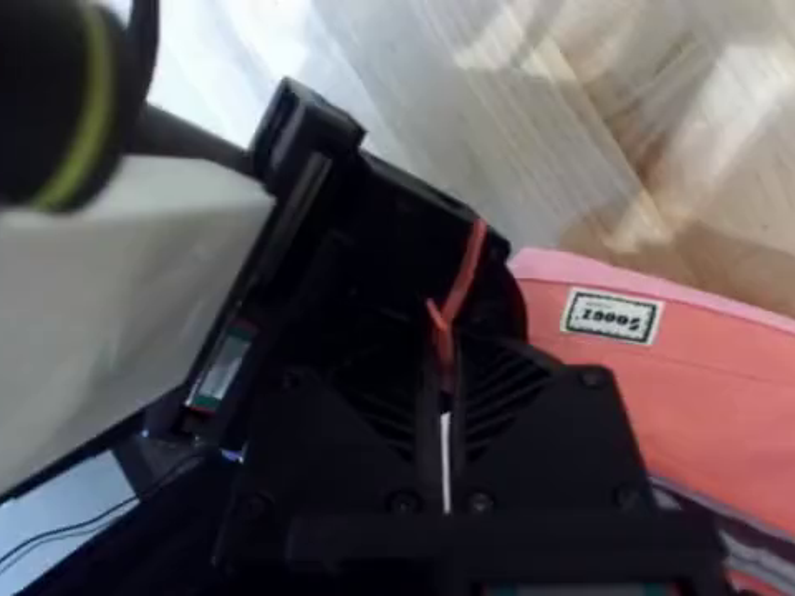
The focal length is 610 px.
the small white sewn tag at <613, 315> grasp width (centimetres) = 1.7
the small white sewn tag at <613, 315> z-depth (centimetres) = 23.4
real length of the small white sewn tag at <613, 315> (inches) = 1.4
